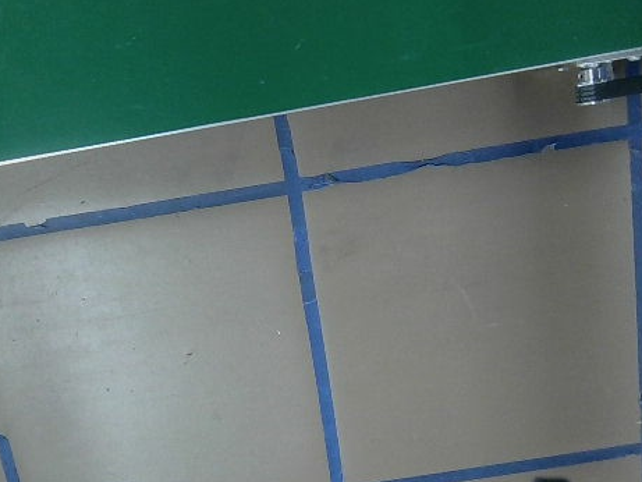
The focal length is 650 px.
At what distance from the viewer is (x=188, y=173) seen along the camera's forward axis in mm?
445

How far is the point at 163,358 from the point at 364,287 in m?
0.16

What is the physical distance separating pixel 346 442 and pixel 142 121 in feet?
0.92

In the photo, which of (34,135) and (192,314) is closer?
(34,135)

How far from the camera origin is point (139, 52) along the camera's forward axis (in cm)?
36.2

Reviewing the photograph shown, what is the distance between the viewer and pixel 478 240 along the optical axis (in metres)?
0.47

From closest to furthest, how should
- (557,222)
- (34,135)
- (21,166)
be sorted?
(34,135) → (21,166) → (557,222)

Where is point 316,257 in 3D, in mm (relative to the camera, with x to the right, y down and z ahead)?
(-3, 11, 461)

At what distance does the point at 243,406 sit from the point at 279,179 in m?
0.17

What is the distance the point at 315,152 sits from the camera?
1.469 feet

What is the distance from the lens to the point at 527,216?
1.528 feet

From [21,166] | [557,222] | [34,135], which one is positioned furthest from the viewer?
[557,222]

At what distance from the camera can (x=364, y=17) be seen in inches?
14.43

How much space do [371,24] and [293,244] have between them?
161 mm

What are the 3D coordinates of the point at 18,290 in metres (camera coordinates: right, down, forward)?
(-0.216, 0.035, 0.451)

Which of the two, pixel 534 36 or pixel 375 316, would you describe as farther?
pixel 375 316

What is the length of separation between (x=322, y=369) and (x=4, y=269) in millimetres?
240

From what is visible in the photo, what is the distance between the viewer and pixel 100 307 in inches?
18.03

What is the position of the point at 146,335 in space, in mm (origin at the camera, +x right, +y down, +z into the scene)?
(-127, 68, 464)

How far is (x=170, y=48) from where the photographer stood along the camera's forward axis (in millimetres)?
363

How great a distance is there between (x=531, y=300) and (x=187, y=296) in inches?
9.78

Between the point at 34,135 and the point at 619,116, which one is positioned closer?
the point at 34,135

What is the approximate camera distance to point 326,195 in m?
0.45
